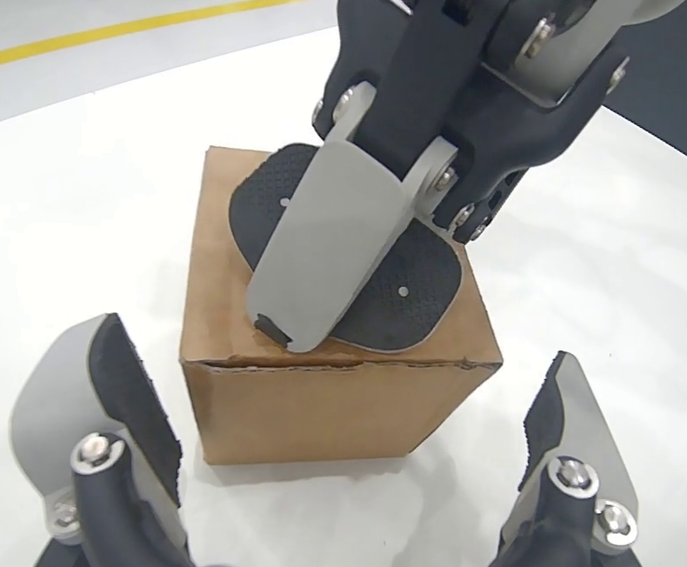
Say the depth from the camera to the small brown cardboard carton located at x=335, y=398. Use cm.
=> Approx. 12.1 cm
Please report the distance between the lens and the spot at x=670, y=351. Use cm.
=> Approx. 24.4 cm
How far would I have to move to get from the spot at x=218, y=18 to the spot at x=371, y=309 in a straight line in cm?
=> Approx. 228.8 cm
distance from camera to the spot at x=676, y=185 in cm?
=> Approx. 38.0 cm
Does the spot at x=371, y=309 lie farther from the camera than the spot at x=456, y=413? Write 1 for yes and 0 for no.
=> 0
